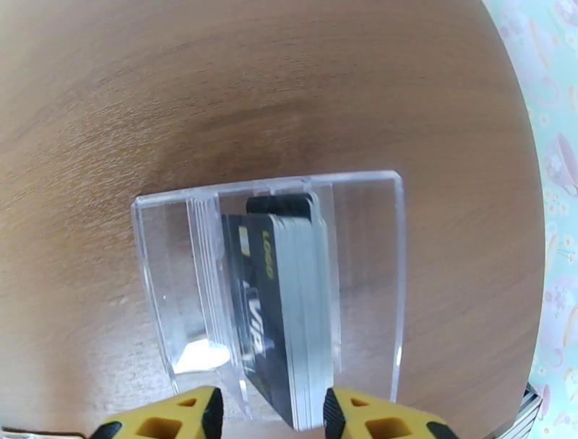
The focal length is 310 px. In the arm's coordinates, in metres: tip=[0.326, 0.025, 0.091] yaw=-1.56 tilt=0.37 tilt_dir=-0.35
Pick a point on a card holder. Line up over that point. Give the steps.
Card holder: at (342, 292)
Going straight down, the gripper lands at: (284, 371)
Gap right in the image ≈ 0.042 m
Gap up in the image ≈ 0.008 m
Image right, in the arm's axes = (cos(yaw), sin(yaw)) = (cos(-1.56), sin(-1.56)) = (0.011, -1.000)
Image up, in the arm's axes = (-sin(yaw), cos(yaw)) = (1.000, 0.011)
Move = gap right × image right + gap up × image up = 0.042 × (0.011, -1.000) + 0.008 × (1.000, 0.011) = (0.008, -0.042) m
New position = tip + move = (0.326, 0.025) + (0.008, -0.042) = (0.334, -0.017) m
Length of the move = √(0.008² + (-0.042)²) = 0.043 m
Lined up before moving (within 0.02 m)? 0.043 ≥ 0.02, so no
